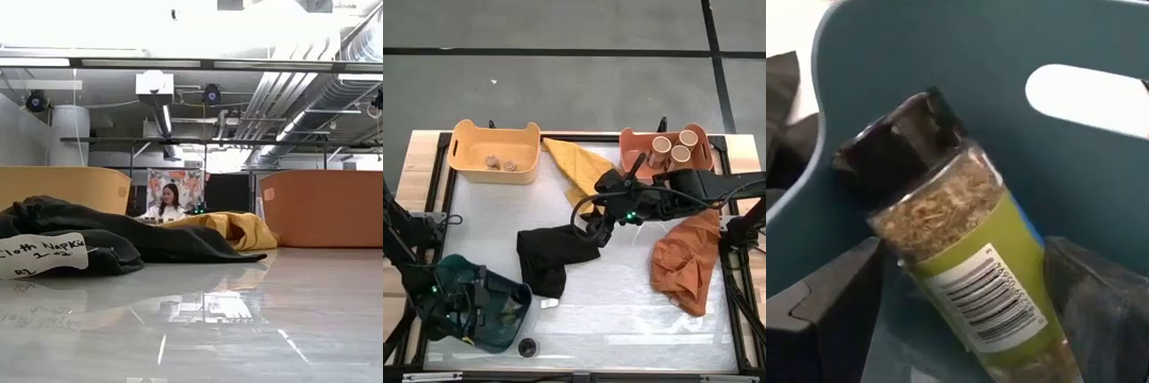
[request] To center the dark-lidded spice jar seen at (960, 245) on the gripper's axis, what sideways and vertical motion is required? I need it in m. Round it. Use signs: + is right and up.
[reply] [+0.00, +0.01]
[request] Say the depth of the dark-lidded spice jar seen at (960, 245). I need it in m. Round it.
[reply] 0.10
